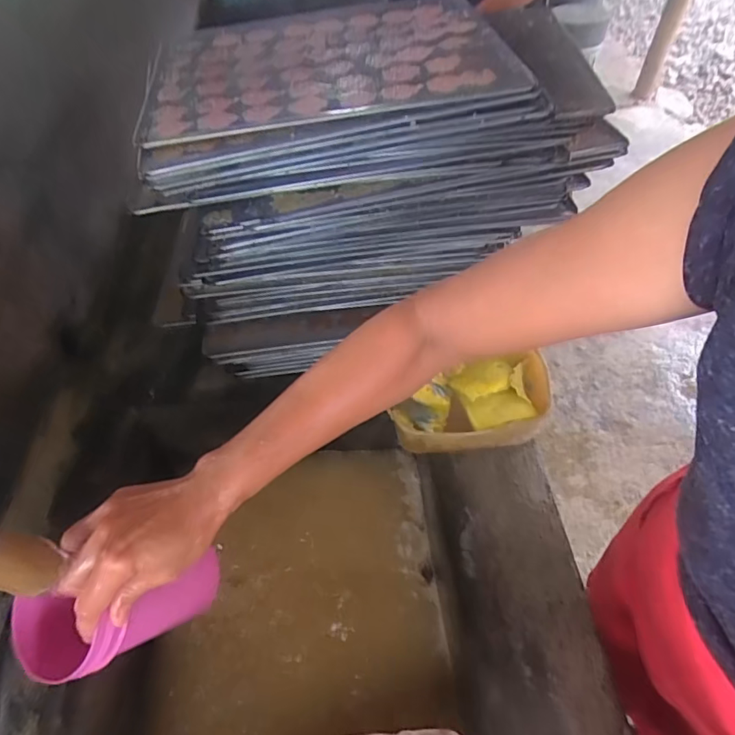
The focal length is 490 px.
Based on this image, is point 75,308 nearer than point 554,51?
No

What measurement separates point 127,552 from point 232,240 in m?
0.398

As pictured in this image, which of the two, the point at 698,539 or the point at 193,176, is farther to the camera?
the point at 193,176

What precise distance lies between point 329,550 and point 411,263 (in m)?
0.452

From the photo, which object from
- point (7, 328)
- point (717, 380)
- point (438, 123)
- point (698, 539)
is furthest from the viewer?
point (7, 328)

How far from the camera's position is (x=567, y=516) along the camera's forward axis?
133.0 centimetres

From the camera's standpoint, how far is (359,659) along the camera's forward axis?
26.03 inches

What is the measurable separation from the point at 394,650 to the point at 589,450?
996mm

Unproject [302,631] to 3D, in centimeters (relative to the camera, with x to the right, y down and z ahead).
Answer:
(-9.2, 37.1, 68.8)

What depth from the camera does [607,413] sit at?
1498mm

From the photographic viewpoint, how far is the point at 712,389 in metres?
0.216

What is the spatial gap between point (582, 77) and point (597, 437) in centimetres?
106.6

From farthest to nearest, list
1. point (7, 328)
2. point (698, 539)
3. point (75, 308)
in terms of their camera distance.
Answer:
point (75, 308) → point (7, 328) → point (698, 539)

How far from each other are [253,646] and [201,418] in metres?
0.330

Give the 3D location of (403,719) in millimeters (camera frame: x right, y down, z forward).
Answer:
(44, 441, 616)

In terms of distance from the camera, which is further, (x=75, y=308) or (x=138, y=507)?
(x=75, y=308)

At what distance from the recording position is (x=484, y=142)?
56.0 cm

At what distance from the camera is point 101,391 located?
75.8 cm

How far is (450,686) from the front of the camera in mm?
627

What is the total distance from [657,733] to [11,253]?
1014 mm

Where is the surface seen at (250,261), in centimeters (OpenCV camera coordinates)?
(-16.4, -14.8, 67.5)

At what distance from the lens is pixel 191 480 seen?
0.356m

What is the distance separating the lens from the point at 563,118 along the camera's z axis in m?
0.562
